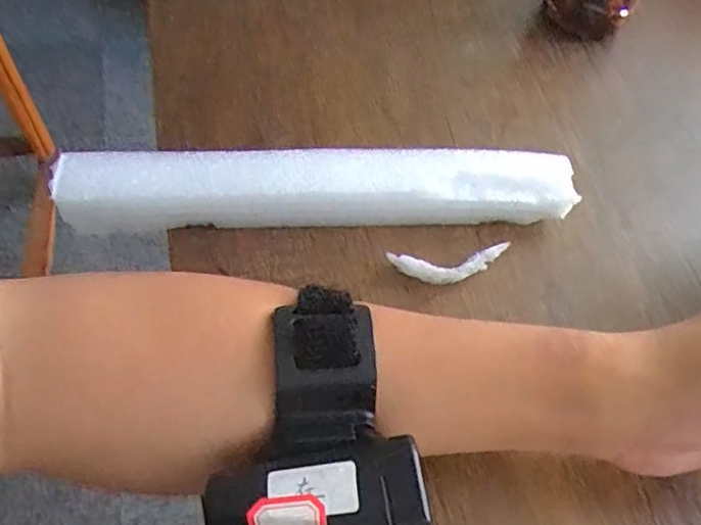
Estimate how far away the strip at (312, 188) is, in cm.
32.3
